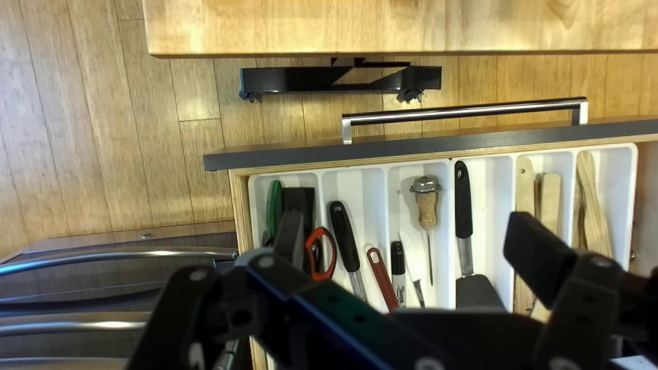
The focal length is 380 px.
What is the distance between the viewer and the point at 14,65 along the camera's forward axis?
47.78 inches

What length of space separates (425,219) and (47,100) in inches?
51.78

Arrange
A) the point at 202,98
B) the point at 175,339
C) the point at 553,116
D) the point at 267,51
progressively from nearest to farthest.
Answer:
the point at 175,339
the point at 267,51
the point at 553,116
the point at 202,98

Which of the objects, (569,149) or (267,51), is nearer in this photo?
(267,51)

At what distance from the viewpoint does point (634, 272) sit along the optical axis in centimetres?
60.1

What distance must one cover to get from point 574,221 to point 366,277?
1.109ft

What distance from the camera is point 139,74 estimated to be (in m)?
1.26

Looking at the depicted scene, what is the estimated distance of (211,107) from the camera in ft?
4.27

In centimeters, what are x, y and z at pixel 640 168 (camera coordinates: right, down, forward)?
(45.6, -2.7, 55.7)

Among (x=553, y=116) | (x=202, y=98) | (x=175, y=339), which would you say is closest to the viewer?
(x=175, y=339)

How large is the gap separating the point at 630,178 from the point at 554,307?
0.60 metres

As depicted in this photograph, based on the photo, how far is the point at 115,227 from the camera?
132.9 cm

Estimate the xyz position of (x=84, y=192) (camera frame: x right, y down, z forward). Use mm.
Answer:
(-855, 22, 1307)

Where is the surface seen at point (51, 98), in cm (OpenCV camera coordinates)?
(-92.3, -29.1, 124.4)

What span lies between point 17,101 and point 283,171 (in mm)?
1233

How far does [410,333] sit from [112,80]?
4.732 feet

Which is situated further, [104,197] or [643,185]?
[104,197]

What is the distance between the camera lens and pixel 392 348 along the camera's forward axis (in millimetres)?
74

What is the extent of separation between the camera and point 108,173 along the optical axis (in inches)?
51.41

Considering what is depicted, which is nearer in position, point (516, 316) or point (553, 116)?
point (516, 316)

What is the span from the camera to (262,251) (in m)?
0.12

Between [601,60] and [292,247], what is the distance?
52.25 inches

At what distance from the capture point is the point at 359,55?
395 mm
